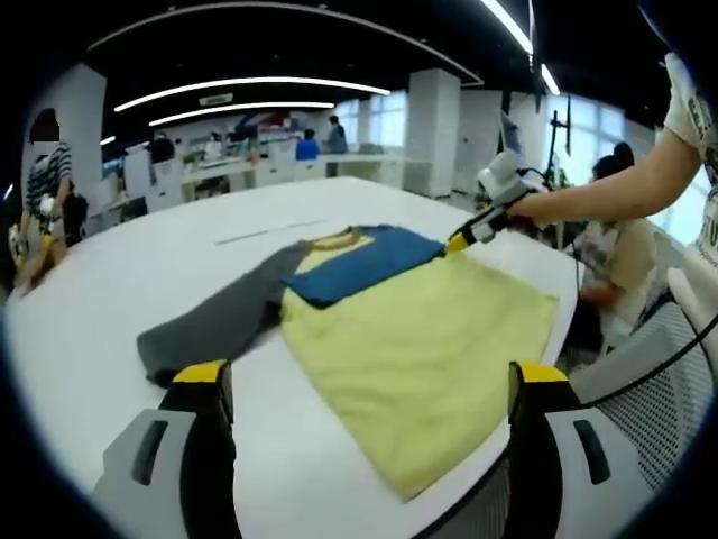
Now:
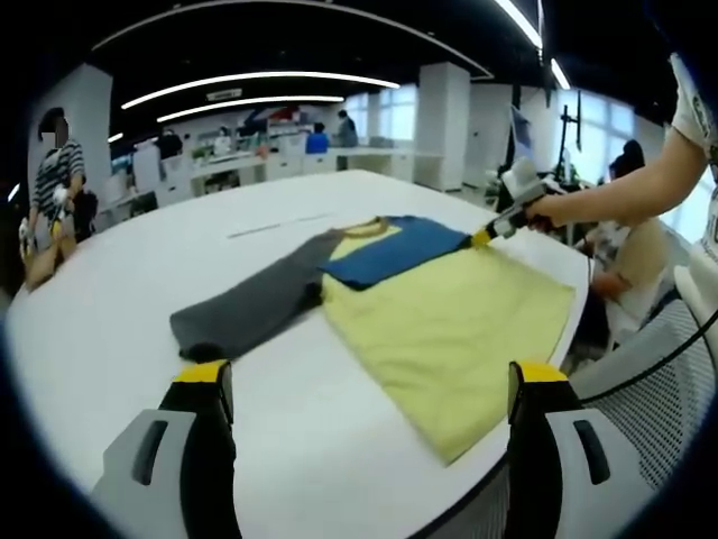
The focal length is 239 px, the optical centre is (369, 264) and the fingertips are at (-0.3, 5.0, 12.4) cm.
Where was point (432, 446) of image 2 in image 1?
[389, 482]
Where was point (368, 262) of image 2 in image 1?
[333, 276]
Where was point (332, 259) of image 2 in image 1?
[297, 274]
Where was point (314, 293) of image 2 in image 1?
[274, 311]
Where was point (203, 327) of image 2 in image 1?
[169, 348]
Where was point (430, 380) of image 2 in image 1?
[390, 409]
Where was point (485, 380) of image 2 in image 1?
[458, 400]
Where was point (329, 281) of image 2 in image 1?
[290, 298]
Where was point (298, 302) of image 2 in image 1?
[261, 320]
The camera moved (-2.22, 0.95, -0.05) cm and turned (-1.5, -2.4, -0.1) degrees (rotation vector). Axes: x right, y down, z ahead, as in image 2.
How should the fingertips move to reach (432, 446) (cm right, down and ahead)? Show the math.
Match in image 1: (389, 482)
Lens distortion: too large to triangulate
Estimated depth ≈ 14.2 cm
Right of the camera ≈ 5.0 cm
Down from the camera ≈ 14.2 cm
From the fingertips = (right, down, depth) − fingertips = (5.0, 14.2, 14.2) − (-0.3, 5.0, 12.4) = (5.3, 9.2, 1.8) cm
Between the fingers? no
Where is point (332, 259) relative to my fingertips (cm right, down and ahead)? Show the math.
Match in image 1: (297, 274)
Lens distortion: too large to triangulate
Estimated depth ≈ 37.6 cm
Right of the camera = (x − centre x) × depth / focal length = (332 − 369) × 37.6 / 239 = -5.8 cm
Down from the camera = (y − centre y) × depth / focal length = (259 − 264) × 37.6 / 239 = -0.8 cm
From the fingertips = (right, down, depth) − fingertips = (-5.8, -0.8, 37.6) − (-0.3, 5.0, 12.4) = (-5.5, -5.8, 25.2) cm
Between the fingers? no
